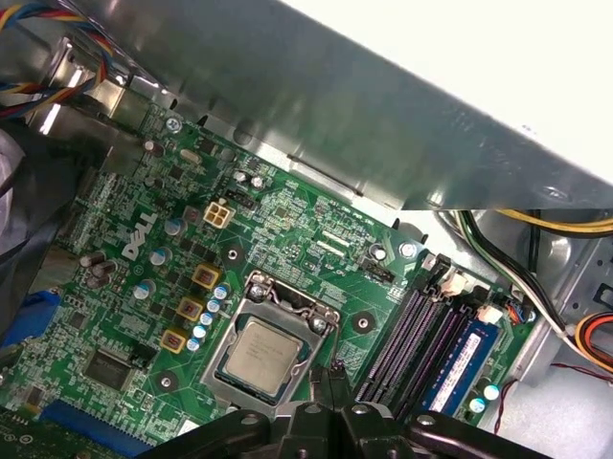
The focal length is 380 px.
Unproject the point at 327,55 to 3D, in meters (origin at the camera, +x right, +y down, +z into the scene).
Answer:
(0.003, -0.028, 0.058)

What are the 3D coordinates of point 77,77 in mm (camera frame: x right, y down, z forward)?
(-96, -66, 157)

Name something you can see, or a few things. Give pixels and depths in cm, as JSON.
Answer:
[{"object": "cpu", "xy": [265, 352], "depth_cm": 19.0}, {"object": "green motherboard", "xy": [316, 244], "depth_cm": 19.4}]

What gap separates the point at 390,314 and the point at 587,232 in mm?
93

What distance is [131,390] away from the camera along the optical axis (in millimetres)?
196

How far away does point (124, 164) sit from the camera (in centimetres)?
17.7

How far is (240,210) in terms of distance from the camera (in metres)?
0.192

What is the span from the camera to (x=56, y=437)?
0.177 meters

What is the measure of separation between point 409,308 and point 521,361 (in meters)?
0.077

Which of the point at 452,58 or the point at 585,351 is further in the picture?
the point at 585,351

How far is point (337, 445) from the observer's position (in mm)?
105

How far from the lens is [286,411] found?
4.37 inches

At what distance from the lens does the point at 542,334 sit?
20.5 cm

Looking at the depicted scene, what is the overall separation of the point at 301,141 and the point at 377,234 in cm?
7.3

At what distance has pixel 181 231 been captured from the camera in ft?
0.630

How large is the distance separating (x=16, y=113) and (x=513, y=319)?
0.771 feet

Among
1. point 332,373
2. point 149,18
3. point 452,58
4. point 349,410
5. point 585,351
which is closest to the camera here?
point 452,58

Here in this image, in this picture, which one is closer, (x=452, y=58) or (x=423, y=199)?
(x=452, y=58)
